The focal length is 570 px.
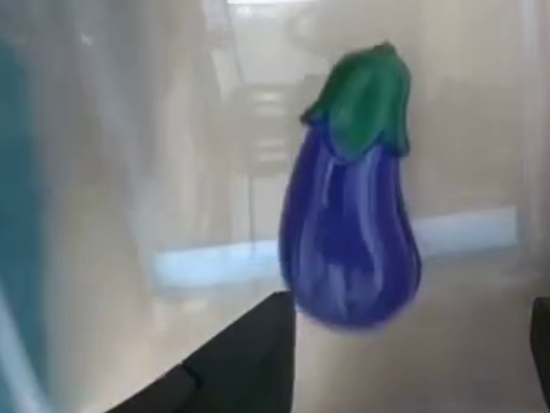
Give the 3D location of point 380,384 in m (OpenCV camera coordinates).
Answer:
(0.036, 0.061, 0.189)

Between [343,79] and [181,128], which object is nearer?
[343,79]

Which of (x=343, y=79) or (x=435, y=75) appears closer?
(x=343, y=79)

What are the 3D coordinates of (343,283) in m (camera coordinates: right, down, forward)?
(0.017, 0.018, 0.134)

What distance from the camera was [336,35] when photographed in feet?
0.526

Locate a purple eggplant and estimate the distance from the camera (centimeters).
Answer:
[352,203], 13.1 centimeters

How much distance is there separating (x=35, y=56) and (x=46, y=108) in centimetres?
1.5

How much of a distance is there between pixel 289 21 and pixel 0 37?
0.083m

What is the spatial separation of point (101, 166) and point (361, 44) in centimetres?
8.7

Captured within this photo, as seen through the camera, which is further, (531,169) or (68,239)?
(68,239)

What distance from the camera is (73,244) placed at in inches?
7.59

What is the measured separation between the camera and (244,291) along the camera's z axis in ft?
0.621

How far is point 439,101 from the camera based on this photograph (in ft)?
0.526

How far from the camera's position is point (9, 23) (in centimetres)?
17.3

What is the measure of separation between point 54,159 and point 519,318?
0.509 feet

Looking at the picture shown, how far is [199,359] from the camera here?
0.077 m

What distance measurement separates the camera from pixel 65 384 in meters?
0.213

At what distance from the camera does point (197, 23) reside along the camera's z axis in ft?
0.544
